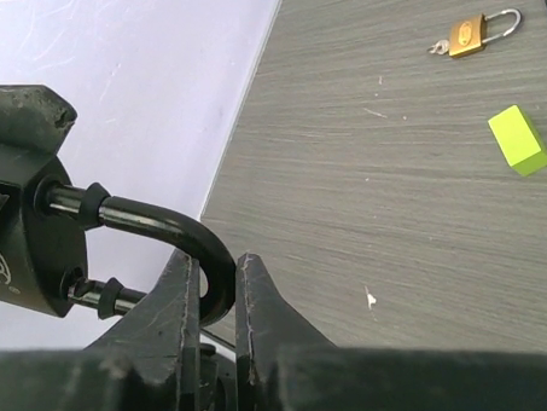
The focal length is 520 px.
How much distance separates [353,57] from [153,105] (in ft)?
0.983

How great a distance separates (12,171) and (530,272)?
0.382 m

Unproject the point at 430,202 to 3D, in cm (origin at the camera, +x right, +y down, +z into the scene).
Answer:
(14.2, -0.3, 48.8)

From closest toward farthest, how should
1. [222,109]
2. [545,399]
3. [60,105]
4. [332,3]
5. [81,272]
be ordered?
[545,399], [60,105], [81,272], [332,3], [222,109]

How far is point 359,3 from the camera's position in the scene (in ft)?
2.165

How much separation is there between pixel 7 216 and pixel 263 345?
0.282 ft

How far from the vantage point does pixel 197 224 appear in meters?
0.137

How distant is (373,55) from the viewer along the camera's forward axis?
60.9 centimetres

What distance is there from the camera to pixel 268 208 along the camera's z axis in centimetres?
64.6

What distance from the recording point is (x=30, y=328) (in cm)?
67.4

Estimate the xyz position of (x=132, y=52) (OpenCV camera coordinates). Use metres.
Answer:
(-0.202, -0.217, 0.727)

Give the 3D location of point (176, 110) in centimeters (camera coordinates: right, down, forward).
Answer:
(-14.8, -14.4, 78.3)

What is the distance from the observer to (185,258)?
5.35 inches

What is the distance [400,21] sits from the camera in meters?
0.595

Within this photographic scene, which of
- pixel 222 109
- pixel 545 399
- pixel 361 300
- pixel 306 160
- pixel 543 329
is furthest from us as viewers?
pixel 222 109

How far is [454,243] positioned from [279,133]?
297 mm

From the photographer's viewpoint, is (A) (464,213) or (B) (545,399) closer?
(B) (545,399)

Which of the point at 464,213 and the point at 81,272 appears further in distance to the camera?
the point at 464,213

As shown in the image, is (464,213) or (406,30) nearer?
(464,213)

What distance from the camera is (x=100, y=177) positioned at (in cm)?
71.3

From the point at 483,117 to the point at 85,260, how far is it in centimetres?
41.1

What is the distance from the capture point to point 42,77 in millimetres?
652

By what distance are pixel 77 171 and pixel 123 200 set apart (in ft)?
1.973
